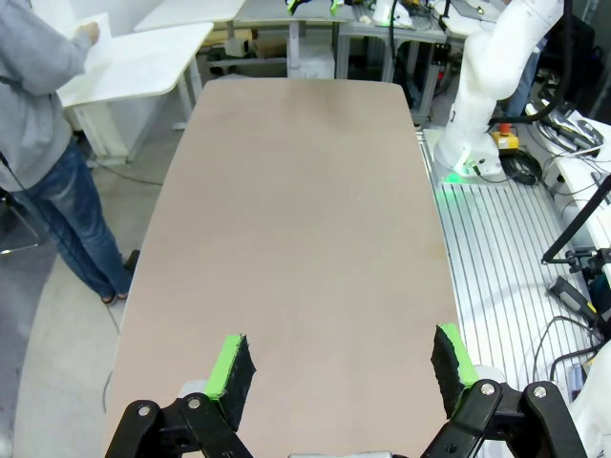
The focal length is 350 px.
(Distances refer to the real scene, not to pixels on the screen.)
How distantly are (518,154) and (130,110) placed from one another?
7.591 ft

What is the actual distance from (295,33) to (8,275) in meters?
2.33

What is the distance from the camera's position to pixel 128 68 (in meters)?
1.11

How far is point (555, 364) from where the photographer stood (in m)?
0.62

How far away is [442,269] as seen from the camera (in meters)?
0.62

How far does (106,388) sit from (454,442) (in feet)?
5.48

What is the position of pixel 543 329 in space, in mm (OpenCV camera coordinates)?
(576, 229, 681)

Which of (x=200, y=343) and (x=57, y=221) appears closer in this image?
(x=200, y=343)

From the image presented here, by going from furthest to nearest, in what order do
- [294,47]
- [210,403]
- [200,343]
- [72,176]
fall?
1. [294,47]
2. [72,176]
3. [200,343]
4. [210,403]

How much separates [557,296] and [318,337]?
25.97 inches

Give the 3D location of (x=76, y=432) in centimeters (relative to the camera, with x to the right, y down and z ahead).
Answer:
(-105.1, 90.3, 114.5)

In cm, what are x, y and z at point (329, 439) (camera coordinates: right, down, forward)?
(3.5, 30.4, 45.5)

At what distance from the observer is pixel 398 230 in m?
0.67

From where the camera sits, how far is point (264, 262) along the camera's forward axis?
24.80 inches

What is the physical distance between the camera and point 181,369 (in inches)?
20.16

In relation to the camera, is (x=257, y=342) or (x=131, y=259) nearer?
(x=257, y=342)

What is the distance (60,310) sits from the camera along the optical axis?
1491 mm

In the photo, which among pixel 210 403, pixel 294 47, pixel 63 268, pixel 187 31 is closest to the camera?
pixel 210 403

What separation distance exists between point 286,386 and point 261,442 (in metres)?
0.10

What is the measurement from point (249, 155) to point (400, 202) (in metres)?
0.36

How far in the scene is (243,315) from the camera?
1.873 ft

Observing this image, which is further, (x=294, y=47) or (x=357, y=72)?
(x=357, y=72)

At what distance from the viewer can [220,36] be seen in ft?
8.54
